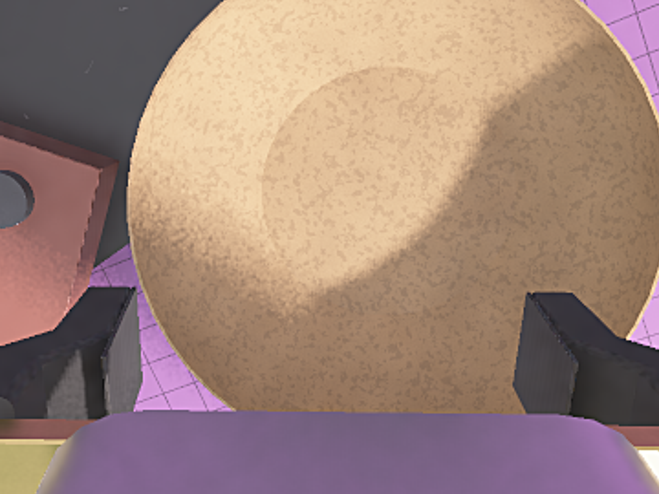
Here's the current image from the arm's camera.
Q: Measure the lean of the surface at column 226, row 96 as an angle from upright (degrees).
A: 48 degrees.
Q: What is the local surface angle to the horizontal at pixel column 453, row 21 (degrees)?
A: 38 degrees.
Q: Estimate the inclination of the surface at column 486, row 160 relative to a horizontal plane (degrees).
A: 0 degrees.
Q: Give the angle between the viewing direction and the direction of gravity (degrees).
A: 15 degrees.
